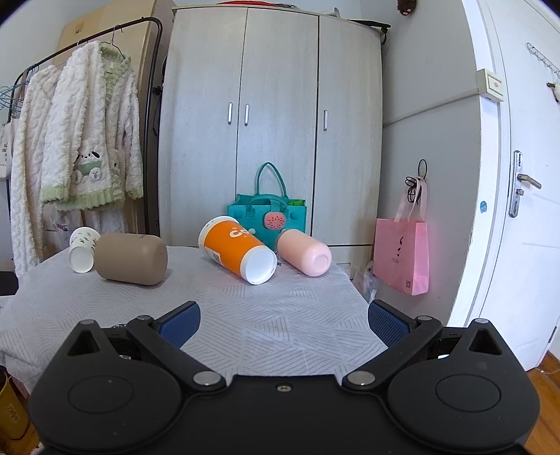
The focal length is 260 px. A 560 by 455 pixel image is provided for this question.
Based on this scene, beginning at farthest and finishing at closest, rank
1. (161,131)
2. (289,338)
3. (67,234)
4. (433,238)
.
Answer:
(67,234) → (161,131) → (433,238) → (289,338)

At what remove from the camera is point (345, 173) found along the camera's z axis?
3.907ft

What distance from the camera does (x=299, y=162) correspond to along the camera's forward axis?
1.134m

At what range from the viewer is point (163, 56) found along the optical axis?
105.7cm

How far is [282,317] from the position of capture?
311 mm

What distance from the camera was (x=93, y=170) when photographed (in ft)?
2.268

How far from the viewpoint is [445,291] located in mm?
749

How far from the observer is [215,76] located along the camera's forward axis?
3.133ft

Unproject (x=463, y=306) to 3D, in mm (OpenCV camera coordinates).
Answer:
(604, 208, 700)

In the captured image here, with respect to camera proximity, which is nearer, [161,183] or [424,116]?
[424,116]

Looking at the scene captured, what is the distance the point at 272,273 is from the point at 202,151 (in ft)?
2.766

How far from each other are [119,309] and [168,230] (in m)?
0.893

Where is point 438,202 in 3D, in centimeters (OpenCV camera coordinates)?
(55.6, -14.9, 80.4)

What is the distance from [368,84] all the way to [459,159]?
682 millimetres

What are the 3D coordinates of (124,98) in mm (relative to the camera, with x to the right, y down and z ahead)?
(-654, -603, 808)

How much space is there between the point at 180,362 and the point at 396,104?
1358mm

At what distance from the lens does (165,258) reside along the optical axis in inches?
14.52

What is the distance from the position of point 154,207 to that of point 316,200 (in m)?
0.798

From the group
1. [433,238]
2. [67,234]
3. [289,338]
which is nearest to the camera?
[289,338]

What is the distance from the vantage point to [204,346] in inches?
9.59

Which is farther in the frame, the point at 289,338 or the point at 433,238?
the point at 433,238

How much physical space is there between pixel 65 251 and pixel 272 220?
69.4 centimetres
